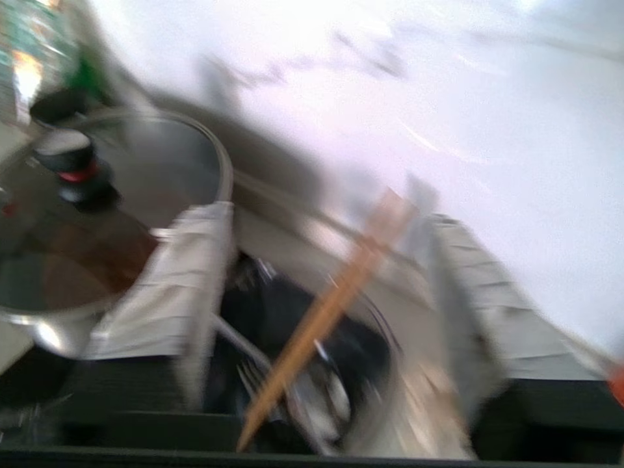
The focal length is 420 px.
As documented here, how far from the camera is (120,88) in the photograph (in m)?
0.550

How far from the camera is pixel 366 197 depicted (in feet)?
1.385

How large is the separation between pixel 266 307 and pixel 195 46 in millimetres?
271

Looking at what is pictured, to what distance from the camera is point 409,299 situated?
17.93 inches

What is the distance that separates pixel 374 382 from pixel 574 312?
17.5cm

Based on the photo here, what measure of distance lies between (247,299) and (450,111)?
234 millimetres

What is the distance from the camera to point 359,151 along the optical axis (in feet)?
1.268

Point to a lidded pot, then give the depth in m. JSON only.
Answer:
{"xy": [80, 214], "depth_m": 0.373}

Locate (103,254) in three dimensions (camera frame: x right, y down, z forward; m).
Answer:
(-0.182, 0.018, 0.356)

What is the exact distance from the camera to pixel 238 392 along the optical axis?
0.359m

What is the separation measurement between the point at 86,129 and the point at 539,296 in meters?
0.487

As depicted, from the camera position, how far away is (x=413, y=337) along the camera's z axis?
0.427 meters

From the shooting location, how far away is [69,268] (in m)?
0.355

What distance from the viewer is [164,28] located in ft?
1.408

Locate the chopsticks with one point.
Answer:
[321,318]

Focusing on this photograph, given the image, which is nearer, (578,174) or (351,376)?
(578,174)

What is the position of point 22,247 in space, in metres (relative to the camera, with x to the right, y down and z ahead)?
(-0.265, 0.013, 0.367)
